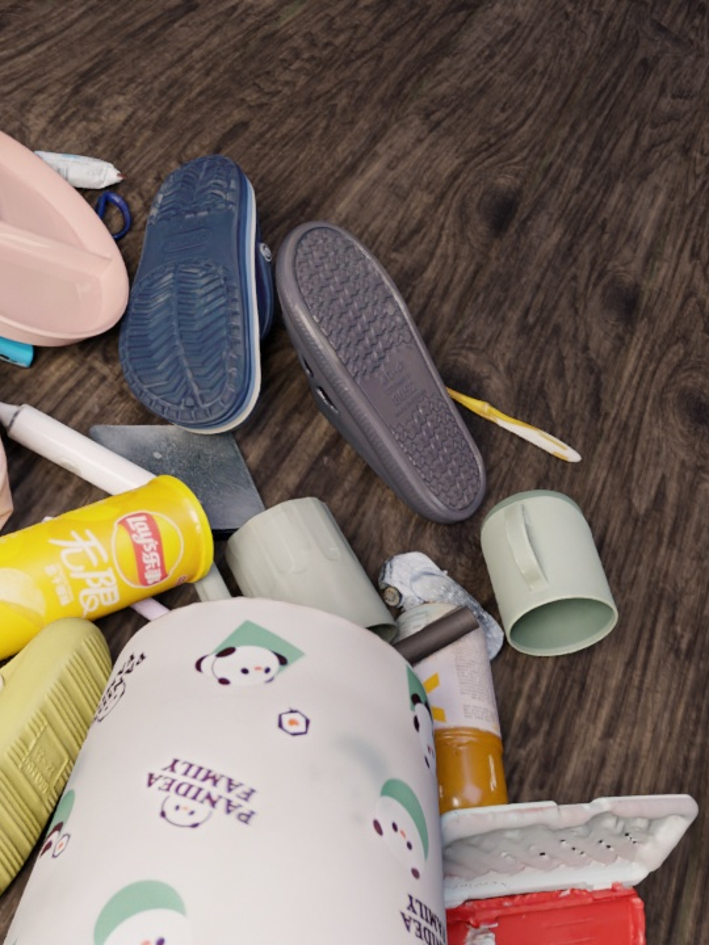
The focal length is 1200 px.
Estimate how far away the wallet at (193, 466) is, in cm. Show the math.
Edge pixels: (96, 424), (232, 533)
Physical size ≈ 12.5 cm
Size in the image = √((232 - 96)² + (533 - 424)²) = 174 px
Distance from the camera = focal length · physical size / size in the image = 1200 · 12.5 / 174 = 86.2 cm
